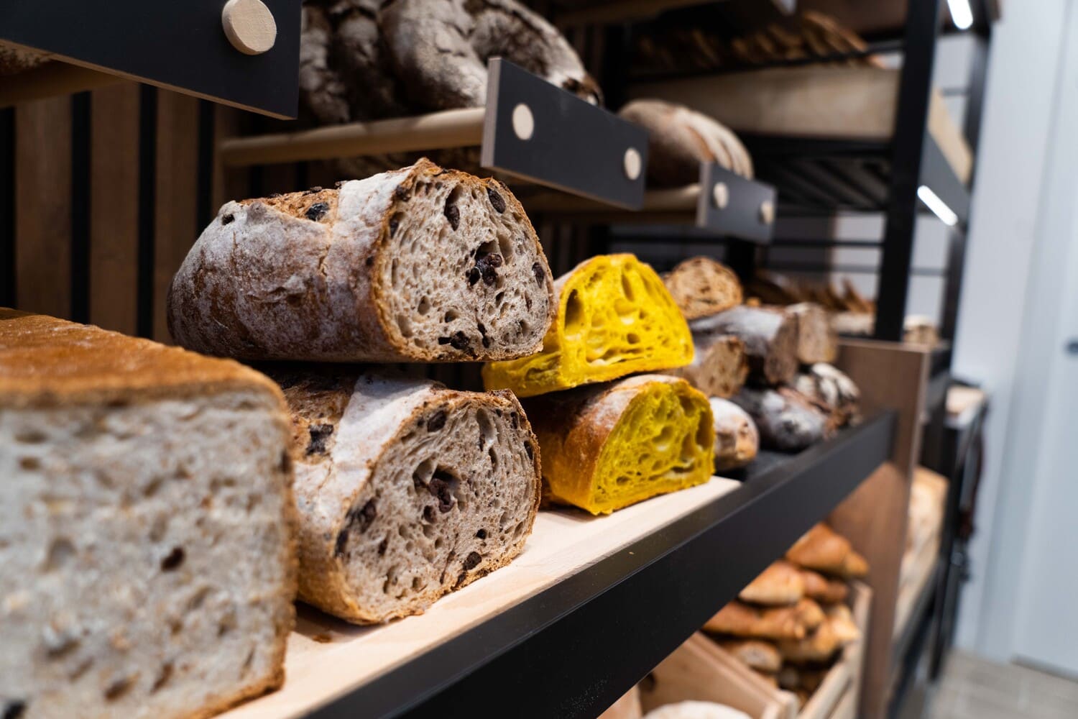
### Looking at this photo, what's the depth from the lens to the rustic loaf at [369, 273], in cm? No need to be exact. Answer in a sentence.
The rustic loaf at [369, 273] is at a depth of 49 centimetres.

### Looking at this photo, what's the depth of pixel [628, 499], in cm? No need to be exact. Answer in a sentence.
Pixel [628, 499] is at a depth of 69 centimetres.

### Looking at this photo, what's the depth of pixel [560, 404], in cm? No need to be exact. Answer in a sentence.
Pixel [560, 404] is at a depth of 68 centimetres.

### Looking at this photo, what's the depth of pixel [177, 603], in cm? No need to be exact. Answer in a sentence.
Pixel [177, 603] is at a depth of 40 centimetres.

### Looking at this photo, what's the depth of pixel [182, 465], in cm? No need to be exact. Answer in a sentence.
Pixel [182, 465] is at a depth of 40 centimetres.

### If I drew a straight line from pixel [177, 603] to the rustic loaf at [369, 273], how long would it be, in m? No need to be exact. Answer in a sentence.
The real-world distance between pixel [177, 603] and the rustic loaf at [369, 273] is approximately 0.18 metres.

